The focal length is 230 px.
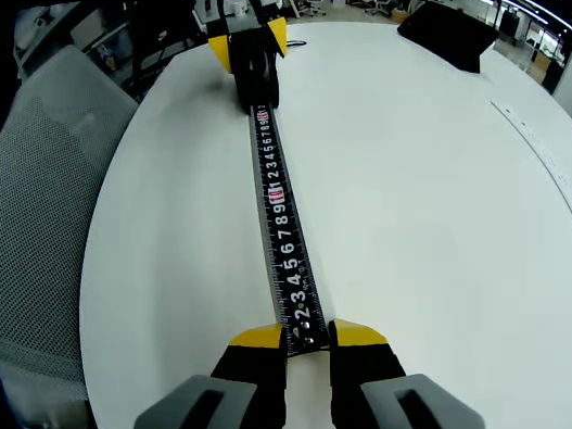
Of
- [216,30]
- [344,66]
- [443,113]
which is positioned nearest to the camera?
[216,30]

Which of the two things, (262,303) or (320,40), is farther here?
(320,40)

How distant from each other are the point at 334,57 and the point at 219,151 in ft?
0.834

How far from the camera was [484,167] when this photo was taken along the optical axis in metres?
0.164

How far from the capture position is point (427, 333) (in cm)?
10.9

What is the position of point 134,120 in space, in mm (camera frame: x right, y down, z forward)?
(-247, -150, 289)

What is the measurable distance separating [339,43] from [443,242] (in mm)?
396

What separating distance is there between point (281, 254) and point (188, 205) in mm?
94

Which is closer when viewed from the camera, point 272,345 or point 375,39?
point 272,345

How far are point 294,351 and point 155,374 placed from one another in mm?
105

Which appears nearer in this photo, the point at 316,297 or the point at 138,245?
the point at 316,297

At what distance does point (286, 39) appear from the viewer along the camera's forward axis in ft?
0.653

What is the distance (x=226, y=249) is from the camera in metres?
0.156

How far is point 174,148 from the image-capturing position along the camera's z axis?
0.224m

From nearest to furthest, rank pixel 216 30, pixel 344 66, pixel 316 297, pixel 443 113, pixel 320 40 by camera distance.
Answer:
1. pixel 316 297
2. pixel 216 30
3. pixel 443 113
4. pixel 344 66
5. pixel 320 40

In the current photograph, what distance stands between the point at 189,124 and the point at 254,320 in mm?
228

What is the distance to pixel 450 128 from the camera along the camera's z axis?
19.5cm

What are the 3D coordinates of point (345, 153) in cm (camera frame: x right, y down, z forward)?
(5.0, -5.2, 18.7)

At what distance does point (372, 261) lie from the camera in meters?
0.139

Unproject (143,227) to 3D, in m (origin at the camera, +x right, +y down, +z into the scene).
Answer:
(-0.126, 0.011, 0.176)

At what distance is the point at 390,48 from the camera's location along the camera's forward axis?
324 mm

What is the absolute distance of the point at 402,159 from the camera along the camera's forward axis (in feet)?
0.584

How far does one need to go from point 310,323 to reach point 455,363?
0.102m
